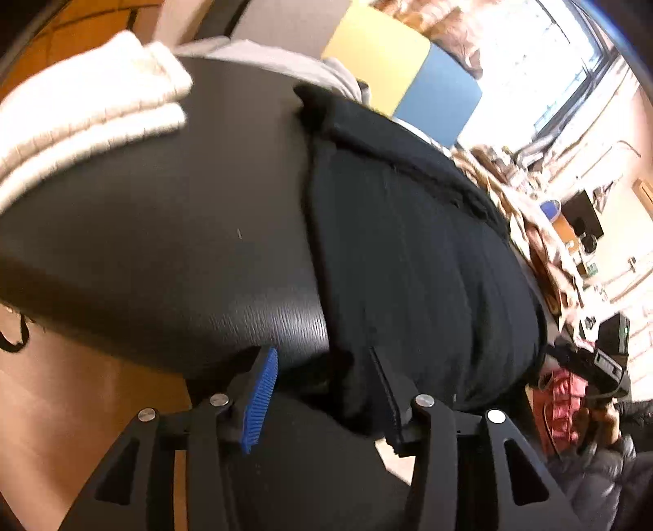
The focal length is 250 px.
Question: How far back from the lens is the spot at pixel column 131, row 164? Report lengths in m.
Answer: Roughly 0.137 m

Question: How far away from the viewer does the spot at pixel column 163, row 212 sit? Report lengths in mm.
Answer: Roughly 132 mm

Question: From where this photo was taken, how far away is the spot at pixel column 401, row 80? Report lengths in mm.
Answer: Roughly 749 mm

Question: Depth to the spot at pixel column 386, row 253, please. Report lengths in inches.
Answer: Roughly 7.3 in

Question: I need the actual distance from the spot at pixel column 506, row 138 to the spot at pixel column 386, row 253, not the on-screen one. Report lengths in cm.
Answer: Roughly 178.4 cm

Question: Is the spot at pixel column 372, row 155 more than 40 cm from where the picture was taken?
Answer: Nope

